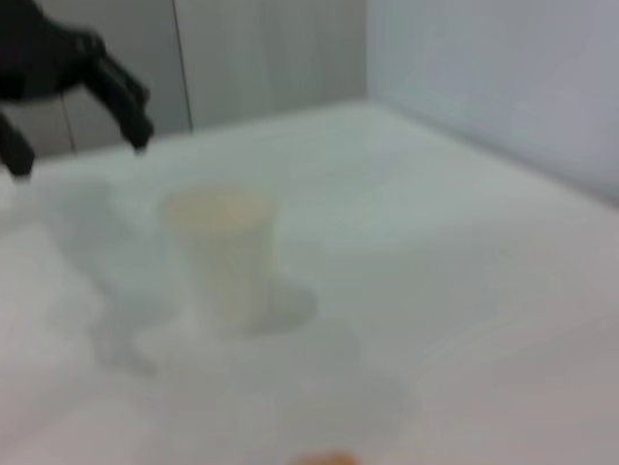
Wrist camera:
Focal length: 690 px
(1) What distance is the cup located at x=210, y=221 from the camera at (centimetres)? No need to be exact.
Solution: Around 44 centimetres.
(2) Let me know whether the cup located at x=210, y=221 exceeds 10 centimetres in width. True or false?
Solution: False.
